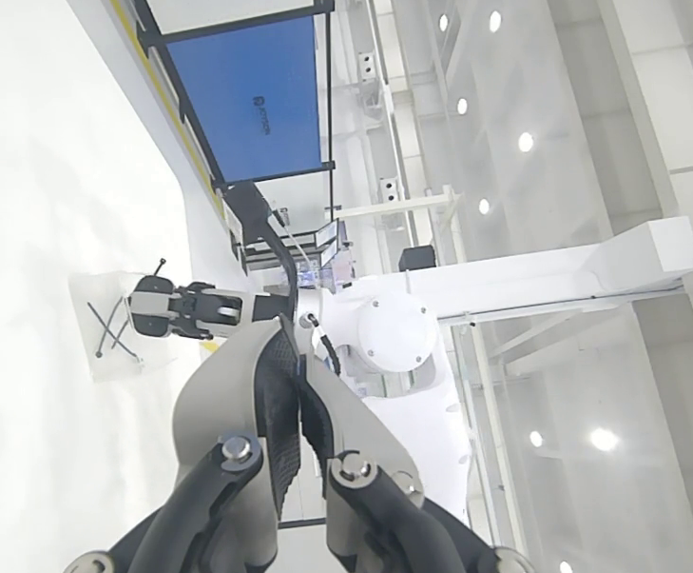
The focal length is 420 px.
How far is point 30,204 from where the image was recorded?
0.30 m

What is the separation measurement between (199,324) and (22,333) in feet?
0.47

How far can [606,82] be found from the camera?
9.143 feet

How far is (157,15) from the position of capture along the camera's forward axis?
1.64 metres

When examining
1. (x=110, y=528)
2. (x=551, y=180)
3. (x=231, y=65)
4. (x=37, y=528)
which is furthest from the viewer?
(x=551, y=180)

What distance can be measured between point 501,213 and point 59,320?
375.9cm

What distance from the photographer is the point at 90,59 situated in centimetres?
43.1

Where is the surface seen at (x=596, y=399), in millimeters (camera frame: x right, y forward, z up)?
(1556, 2940, -749)

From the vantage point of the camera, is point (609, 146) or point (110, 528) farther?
point (609, 146)

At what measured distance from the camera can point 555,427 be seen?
10.982 feet

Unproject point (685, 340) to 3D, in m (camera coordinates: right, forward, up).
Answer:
(1.646, 2.383, -0.293)

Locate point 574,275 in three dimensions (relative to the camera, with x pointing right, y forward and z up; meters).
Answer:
(1.092, 2.318, 0.032)

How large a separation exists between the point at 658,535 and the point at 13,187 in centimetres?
330.9

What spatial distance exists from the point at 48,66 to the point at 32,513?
36.1 cm

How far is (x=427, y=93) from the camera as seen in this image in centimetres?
454.6

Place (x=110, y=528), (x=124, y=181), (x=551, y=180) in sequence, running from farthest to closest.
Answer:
1. (x=551, y=180)
2. (x=124, y=181)
3. (x=110, y=528)

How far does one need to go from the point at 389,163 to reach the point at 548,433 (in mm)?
2773

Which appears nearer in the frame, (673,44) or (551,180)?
(673,44)

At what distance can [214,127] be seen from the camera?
221.0 cm

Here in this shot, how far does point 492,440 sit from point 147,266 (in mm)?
3987

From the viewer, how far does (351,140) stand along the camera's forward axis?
171.47 inches

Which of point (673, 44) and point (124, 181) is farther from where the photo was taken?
point (673, 44)

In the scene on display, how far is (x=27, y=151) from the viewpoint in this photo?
301 millimetres
